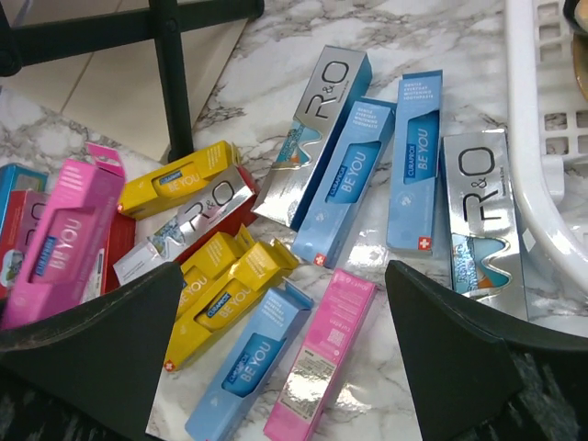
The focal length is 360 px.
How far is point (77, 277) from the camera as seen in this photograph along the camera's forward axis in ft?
0.927

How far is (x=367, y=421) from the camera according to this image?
1.023ft

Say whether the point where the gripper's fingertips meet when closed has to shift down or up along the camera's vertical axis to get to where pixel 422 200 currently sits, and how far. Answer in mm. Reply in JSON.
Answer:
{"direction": "up", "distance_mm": 38}

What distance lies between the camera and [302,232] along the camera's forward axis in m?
0.338

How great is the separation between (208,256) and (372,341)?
0.594ft

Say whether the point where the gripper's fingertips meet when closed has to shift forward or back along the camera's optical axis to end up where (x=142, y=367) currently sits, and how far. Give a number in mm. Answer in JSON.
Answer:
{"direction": "back", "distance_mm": 38}

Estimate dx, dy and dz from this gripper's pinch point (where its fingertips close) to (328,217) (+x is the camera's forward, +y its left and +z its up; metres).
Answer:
(0.182, -0.035, 0.024)

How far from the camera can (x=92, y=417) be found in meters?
0.084

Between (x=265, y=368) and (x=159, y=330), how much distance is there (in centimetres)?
23.7

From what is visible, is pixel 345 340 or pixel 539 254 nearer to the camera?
pixel 539 254

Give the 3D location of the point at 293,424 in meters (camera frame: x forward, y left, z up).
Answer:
(0.303, 0.002, -0.171)

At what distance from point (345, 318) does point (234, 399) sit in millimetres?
129

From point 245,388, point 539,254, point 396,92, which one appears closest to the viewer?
point 539,254

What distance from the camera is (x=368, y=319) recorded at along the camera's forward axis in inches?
12.99

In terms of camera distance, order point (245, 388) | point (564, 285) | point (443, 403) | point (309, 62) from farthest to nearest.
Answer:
point (309, 62) > point (245, 388) > point (564, 285) > point (443, 403)

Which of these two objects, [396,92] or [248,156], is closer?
[396,92]

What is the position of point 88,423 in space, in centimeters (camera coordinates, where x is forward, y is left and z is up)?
(8.3, 4.8, -4.7)

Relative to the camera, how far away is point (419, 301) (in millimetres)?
109

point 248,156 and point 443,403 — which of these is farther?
point 248,156

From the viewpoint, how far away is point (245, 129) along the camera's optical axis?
43.1 centimetres

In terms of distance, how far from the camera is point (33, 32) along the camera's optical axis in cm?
26.9

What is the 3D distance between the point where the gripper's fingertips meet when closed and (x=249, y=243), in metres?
0.234

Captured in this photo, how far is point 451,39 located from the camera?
1.174 ft

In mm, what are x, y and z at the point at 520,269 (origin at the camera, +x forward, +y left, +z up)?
(258, -162, -34)

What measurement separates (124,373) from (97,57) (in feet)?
1.884

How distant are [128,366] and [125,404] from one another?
1.0 cm

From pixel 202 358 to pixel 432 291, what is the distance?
33.8 cm
